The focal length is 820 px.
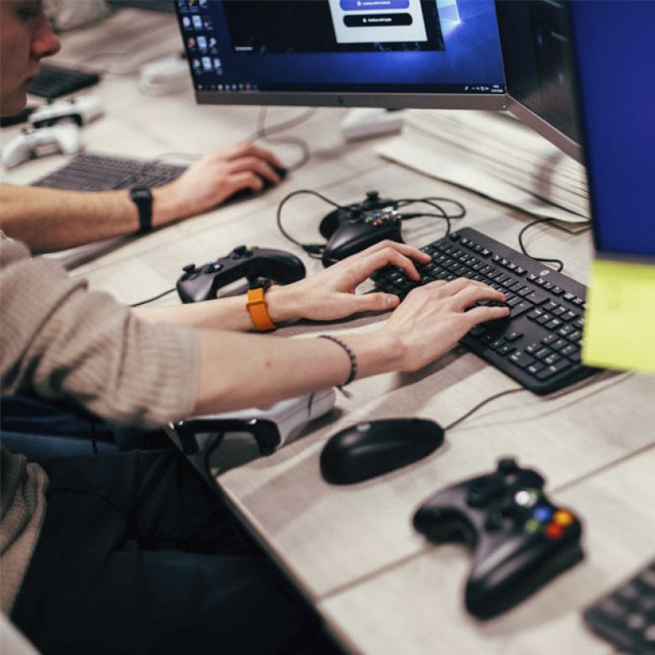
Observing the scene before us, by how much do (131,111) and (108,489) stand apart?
1210 mm

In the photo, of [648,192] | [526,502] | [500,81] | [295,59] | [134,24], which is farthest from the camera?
[134,24]

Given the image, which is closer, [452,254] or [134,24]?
[452,254]

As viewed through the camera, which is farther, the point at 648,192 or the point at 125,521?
the point at 125,521

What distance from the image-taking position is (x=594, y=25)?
81cm

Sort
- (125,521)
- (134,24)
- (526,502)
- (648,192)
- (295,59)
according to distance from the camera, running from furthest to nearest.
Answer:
(134,24) > (295,59) > (125,521) > (648,192) > (526,502)

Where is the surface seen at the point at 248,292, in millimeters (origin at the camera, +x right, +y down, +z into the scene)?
(-106, -47, 1103)

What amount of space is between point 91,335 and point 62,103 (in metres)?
1.37

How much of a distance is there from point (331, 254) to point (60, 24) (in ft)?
6.21

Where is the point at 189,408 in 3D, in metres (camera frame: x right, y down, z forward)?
(-0.14, 0.08, 0.81)

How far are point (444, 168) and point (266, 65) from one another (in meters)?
0.38

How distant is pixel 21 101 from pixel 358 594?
3.14ft

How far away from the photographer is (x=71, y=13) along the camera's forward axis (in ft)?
8.57

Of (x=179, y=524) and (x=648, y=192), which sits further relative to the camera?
(x=179, y=524)

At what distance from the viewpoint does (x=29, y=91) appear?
7.11 feet

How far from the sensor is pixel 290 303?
1.08 meters

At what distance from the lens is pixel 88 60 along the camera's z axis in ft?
7.88

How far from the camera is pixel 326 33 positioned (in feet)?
4.55

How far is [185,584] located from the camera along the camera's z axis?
931mm

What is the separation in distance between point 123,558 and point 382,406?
13.9 inches

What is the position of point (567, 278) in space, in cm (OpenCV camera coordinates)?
(30, -6, 102)

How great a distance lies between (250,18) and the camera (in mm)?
1460

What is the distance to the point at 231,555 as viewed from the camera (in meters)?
1.02
